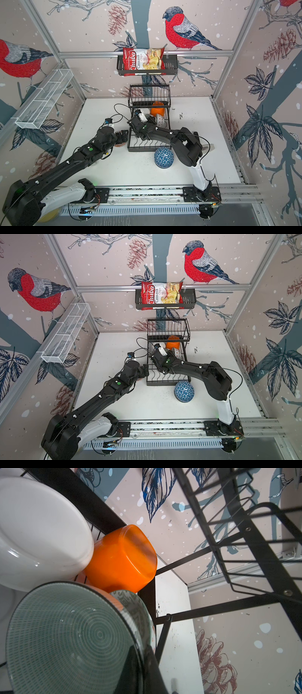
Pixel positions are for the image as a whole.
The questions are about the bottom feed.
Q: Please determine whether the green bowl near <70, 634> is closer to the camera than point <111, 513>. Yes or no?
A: Yes
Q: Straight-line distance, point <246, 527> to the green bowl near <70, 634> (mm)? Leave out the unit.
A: 261
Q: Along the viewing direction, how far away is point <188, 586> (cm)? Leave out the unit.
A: 72.4
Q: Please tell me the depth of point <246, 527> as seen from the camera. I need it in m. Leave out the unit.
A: 0.194
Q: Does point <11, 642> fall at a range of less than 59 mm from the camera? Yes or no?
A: No
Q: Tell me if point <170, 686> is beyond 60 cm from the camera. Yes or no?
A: No
